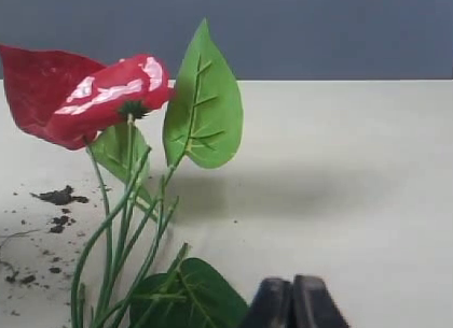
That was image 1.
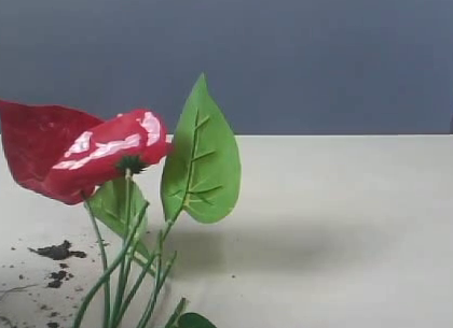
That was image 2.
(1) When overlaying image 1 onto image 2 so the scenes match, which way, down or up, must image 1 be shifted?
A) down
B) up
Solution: A
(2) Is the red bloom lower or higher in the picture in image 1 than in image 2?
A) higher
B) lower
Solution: A
